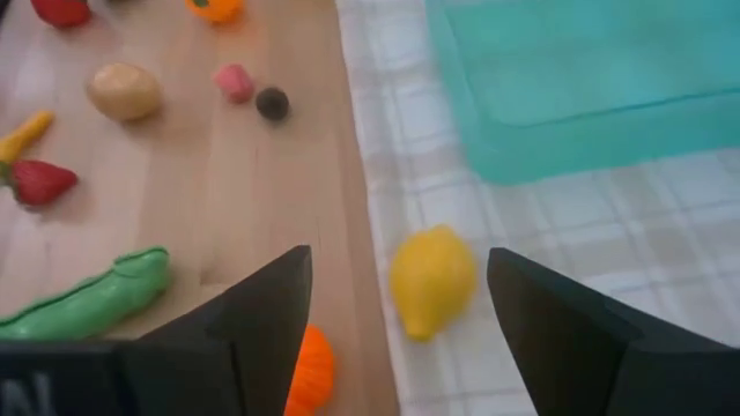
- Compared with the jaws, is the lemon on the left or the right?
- Going by the photo, right.
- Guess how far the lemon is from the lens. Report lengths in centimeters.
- Depth: 17.6 centimeters.
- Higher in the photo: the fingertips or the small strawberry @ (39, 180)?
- The small strawberry @ (39, 180) is higher in the photo.
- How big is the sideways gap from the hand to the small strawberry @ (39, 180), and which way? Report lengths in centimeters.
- Maybe 23.9 centimeters to the left.
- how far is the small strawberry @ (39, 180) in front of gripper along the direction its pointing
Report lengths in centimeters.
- 15.0 centimeters forward.
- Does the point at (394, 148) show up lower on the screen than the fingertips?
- No.
